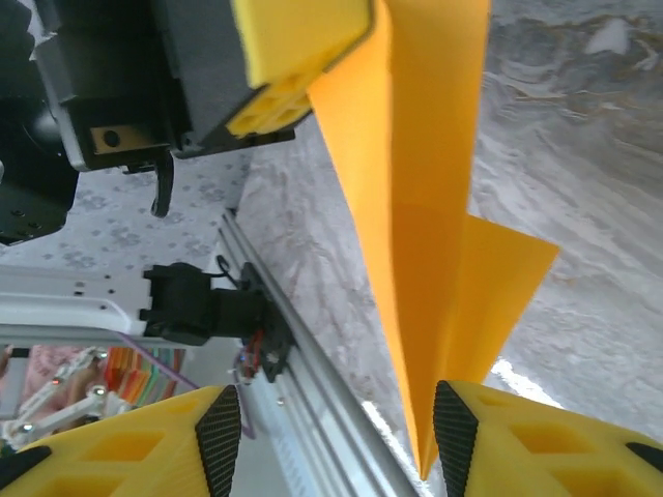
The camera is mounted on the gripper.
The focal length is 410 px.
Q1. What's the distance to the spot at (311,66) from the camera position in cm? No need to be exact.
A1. About 12 cm

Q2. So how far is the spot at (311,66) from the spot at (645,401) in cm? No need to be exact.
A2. About 19 cm

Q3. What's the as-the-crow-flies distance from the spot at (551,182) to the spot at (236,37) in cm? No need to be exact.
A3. About 19 cm

